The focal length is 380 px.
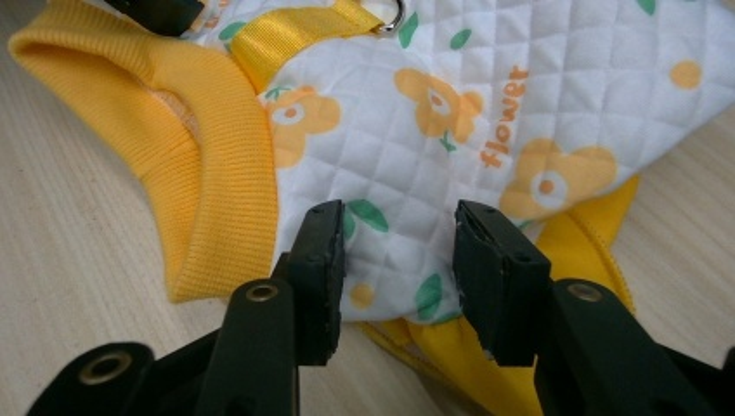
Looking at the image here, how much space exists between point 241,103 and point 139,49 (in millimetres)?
47

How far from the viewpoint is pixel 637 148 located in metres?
0.099

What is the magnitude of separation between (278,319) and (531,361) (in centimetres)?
5.1

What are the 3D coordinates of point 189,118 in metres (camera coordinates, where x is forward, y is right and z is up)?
(0.125, -0.059, 0.030)

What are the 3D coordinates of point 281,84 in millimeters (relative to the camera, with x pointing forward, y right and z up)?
(119, -27, 39)

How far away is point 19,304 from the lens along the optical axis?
12.5cm

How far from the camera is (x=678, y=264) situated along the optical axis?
4.88 inches

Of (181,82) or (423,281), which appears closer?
(423,281)

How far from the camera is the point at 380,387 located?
0.113 metres

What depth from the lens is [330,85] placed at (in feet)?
0.374

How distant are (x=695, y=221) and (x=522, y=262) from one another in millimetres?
104

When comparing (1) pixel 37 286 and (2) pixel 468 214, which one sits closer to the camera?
(2) pixel 468 214

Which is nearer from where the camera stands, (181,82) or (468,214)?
(468,214)

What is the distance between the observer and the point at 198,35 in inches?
5.39

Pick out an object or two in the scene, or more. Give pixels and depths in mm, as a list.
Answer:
- collar (215, 174): 95 mm
- quilted cloth (520, 78): 114 mm

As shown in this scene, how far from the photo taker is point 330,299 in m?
0.070

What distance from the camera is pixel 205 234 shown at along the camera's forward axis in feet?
0.312

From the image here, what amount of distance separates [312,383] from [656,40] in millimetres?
135
